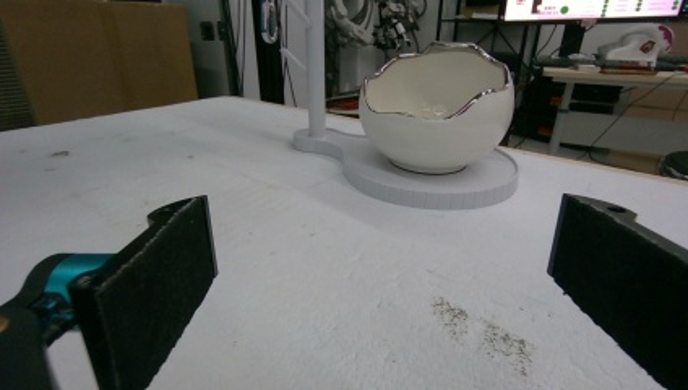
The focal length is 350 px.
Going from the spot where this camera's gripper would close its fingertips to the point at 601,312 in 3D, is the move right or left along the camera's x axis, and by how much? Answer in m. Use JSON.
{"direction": "right", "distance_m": 0.044}

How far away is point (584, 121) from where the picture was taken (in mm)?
1579

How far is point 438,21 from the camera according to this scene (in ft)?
9.63

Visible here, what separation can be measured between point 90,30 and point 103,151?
1704 mm

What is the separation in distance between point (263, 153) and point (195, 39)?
234.9cm

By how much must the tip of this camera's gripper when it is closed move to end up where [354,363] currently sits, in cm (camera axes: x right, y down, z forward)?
(-0.4, 6.6, 4.4)

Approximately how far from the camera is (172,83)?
79.94 inches

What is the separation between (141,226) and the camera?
265 millimetres

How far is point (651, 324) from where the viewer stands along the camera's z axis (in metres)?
0.06

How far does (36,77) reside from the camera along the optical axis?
1642 millimetres

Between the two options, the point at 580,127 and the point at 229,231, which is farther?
the point at 580,127

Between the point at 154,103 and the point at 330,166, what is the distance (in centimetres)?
198.2

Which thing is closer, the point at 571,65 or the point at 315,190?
the point at 315,190

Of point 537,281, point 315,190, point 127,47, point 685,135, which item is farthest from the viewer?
point 127,47

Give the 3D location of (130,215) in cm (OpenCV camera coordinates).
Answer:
(-17.1, 1.6, 28.2)

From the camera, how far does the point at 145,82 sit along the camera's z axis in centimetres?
190.4

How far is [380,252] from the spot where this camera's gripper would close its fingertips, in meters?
0.13

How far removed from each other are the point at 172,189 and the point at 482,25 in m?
3.21

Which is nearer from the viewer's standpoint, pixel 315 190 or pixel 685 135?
pixel 315 190

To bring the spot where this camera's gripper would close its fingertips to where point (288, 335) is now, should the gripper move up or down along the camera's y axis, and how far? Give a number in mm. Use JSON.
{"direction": "down", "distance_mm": 60}

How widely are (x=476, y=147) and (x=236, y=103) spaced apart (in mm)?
512

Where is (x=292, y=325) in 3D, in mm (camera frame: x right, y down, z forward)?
(-25, 65, 176)

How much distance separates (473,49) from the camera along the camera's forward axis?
12.33 inches

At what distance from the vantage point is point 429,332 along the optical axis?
0.564 ft

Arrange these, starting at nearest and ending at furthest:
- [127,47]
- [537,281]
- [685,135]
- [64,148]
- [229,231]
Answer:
[537,281]
[229,231]
[64,148]
[685,135]
[127,47]

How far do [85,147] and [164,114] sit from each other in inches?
6.77

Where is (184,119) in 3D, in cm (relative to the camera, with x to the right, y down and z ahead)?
(-25.4, -12.2, 56.2)
